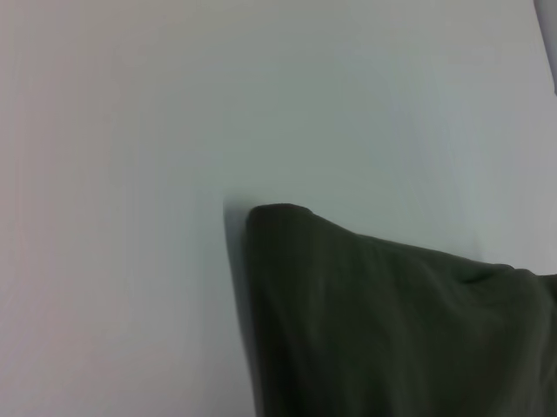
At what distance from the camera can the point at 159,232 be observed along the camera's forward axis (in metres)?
0.18

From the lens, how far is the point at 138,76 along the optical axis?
0.634ft

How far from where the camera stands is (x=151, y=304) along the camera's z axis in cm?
17.2

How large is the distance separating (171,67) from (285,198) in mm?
74

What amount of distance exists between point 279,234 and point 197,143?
0.05 m

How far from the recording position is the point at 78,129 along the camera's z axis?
6.67 inches

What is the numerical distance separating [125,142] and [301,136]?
0.10m

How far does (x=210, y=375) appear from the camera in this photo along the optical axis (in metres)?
0.18

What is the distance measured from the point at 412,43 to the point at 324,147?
173 millimetres

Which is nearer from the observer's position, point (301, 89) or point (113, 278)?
point (113, 278)

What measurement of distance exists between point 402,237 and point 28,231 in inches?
8.41

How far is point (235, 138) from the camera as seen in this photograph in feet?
0.73

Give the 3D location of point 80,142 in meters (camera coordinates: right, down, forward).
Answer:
(-0.061, -0.022, 0.169)

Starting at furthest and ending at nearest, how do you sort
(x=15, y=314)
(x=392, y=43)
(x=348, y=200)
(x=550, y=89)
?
1. (x=550, y=89)
2. (x=392, y=43)
3. (x=348, y=200)
4. (x=15, y=314)

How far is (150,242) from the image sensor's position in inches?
7.02

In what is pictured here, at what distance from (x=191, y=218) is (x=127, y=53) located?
0.06 metres

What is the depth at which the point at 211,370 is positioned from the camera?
7.20 inches

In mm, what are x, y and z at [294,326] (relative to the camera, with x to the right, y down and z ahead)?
(9, 45, 207)

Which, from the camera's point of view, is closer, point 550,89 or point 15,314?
point 15,314

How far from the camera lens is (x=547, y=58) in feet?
2.44

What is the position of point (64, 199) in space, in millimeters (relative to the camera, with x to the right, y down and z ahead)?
(-62, -4, 160)

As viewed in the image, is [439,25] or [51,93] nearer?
[51,93]

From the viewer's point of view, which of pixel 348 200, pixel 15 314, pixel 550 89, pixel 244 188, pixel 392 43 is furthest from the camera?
pixel 550 89
